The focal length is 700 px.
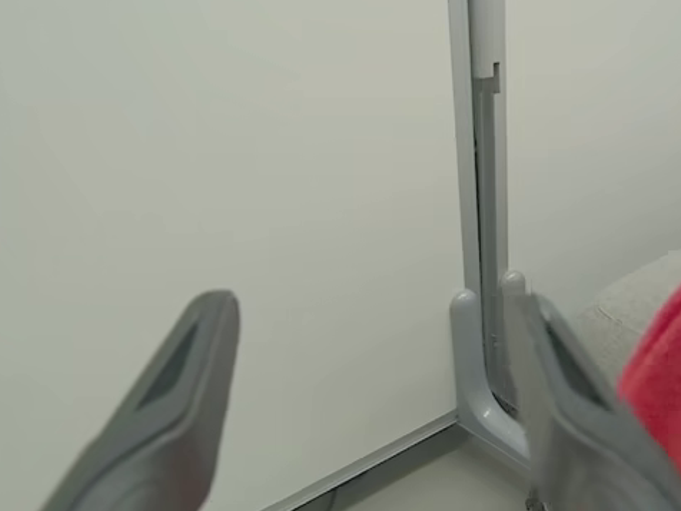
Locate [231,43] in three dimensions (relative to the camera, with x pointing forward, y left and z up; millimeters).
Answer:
(613, 93, 183)

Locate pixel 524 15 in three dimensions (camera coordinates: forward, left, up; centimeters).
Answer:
(75.8, -20.4, 26.5)

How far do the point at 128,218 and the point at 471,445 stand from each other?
0.57 metres

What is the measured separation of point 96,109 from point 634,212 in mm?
716

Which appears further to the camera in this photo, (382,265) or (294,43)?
(382,265)

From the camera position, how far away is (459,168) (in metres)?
0.78

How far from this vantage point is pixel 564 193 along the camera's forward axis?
87.5 centimetres

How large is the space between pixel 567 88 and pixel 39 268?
60.6 cm

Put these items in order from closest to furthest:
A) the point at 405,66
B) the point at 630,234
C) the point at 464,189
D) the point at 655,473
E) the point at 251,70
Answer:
1. the point at 655,473
2. the point at 251,70
3. the point at 405,66
4. the point at 464,189
5. the point at 630,234

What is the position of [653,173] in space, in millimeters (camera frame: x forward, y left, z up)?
(946, -438, 114)

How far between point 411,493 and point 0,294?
54.0 cm

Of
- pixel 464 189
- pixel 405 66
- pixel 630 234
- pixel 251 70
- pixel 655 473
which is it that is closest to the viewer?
pixel 655 473

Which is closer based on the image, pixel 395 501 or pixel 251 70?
pixel 251 70

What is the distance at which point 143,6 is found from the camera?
571 millimetres

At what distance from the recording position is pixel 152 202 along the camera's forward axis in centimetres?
61.9

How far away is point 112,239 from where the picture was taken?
61.0 centimetres

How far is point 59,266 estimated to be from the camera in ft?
1.95

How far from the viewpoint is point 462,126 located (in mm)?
765

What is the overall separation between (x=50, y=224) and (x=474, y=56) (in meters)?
0.46

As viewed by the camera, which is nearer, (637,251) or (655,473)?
(655,473)

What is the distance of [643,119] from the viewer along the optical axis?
2.965 ft

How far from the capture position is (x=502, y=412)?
2.847 ft

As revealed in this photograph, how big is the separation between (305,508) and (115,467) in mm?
841
